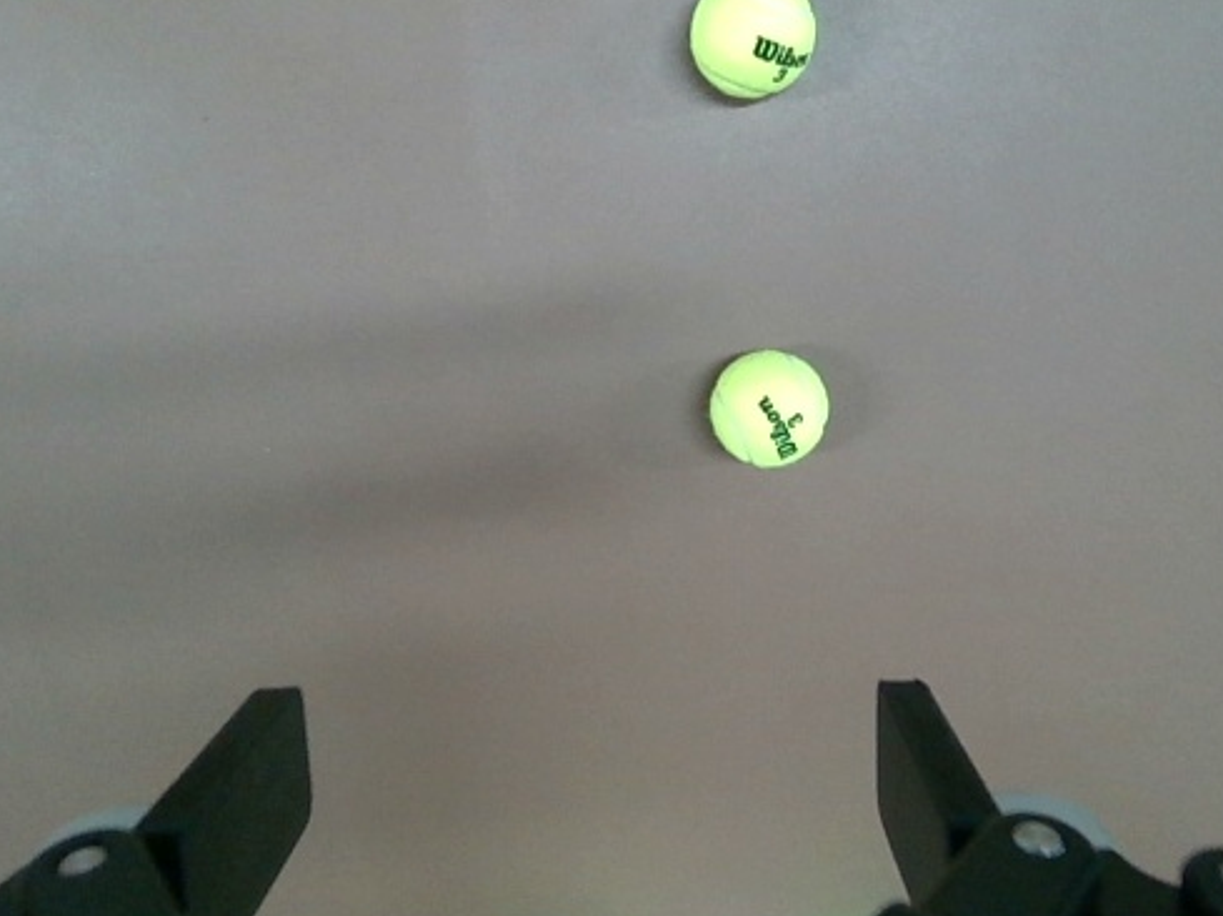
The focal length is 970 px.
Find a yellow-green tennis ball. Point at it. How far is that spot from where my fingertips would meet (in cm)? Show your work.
Where the fingertips would meet: at (592, 699), depth ≈ 16.4 cm
Yellow-green tennis ball: at (754, 28), depth ≈ 50.1 cm
Forward = object depth − fingertip depth = 50.1 − 16.4 = 33.7 cm
Right of the fingertips ≈ 6.1 cm
Down from the fingertips ≈ -22.5 cm
Distance = √(forward² + right² + down²) = √(33.7² + 6.1² + (-22.5)²) = 41.0 cm
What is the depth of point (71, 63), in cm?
56.7
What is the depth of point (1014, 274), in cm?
58.4
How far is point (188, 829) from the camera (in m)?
0.11
